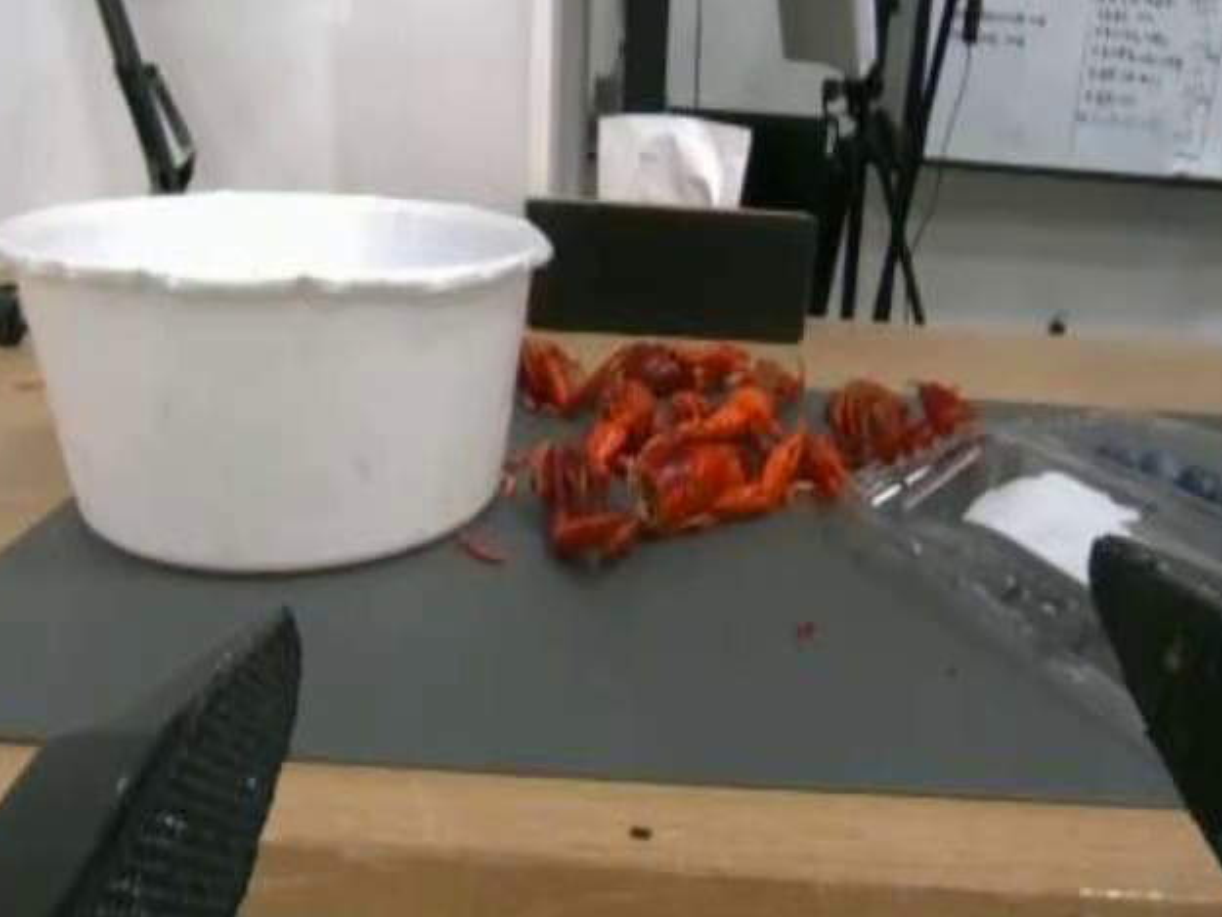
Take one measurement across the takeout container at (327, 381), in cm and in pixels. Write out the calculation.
Real span: about 18.0 cm
Edge pixels: (45, 381), (513, 381)
Span in the image = 513 - 45 = 468 px
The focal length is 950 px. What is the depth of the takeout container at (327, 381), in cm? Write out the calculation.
Depth = focal length * real span / span in the image = 950 * 18.0 / 468 = 36.5 cm
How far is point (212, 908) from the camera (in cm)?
9.4
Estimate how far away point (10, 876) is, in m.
0.074
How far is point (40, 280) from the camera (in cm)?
33.9
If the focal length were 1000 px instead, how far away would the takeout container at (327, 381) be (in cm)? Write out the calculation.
Depth = focal length * real span / span in the image = 1000 * 18.0 / 468 = 38.5 cm
